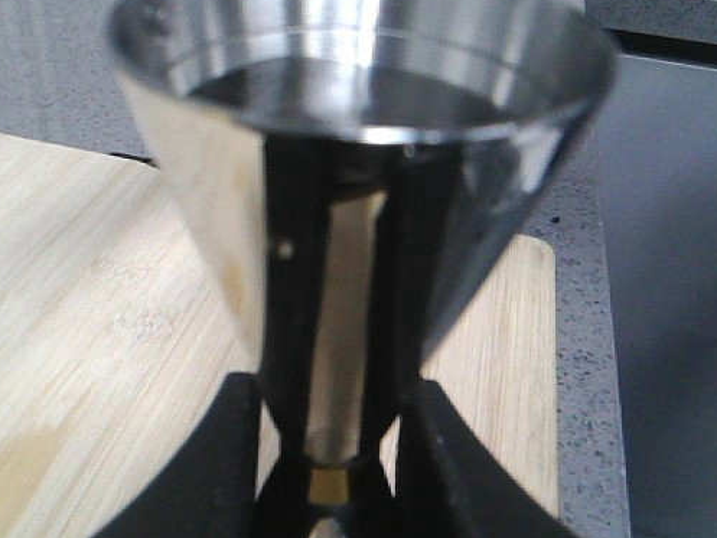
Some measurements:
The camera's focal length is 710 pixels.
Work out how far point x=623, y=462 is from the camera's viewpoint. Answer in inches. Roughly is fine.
9 inches
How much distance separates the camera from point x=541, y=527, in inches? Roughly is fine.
3 inches
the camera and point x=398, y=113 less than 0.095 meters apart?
No
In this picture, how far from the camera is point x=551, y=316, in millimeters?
246 millimeters
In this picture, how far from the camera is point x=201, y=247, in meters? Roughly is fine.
0.10 meters
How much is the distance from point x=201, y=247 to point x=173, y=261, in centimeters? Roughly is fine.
16 centimeters
